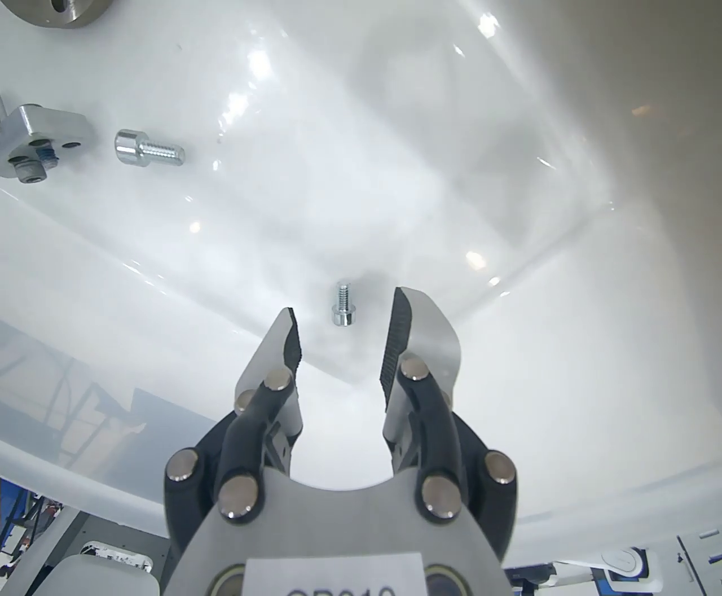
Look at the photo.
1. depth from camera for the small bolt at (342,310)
About 147 mm
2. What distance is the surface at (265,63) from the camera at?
About 88 mm
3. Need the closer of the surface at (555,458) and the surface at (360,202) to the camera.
The surface at (360,202)
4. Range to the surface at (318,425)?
About 231 mm
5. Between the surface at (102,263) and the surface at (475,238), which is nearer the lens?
The surface at (475,238)
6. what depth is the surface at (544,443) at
About 226 mm
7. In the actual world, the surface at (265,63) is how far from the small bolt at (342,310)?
About 109 mm
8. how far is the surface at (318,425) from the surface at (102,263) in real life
About 191 mm
